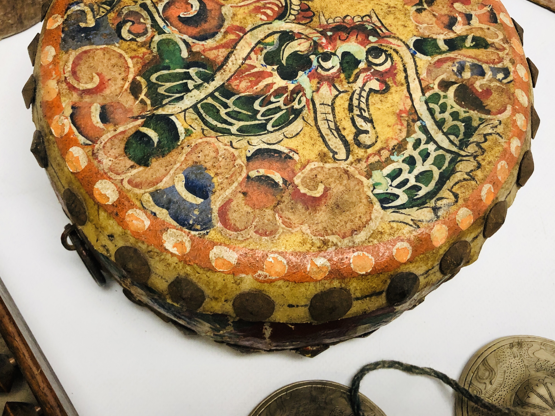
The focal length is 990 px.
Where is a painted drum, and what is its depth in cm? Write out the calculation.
Pixel: (281, 115)
Opposite edges: (28, 84), (527, 150)
Size in the image = sqrt((527 - 28)^2 + (150 - 84)^2) = 503 px
Physical size ≈ 26.0 cm
Distance = focal length * physical size / size in the image = 990 * 26.0 / 503 = 51.2 cm
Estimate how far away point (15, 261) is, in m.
0.60
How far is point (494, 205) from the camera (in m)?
0.50
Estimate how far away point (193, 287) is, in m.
0.47
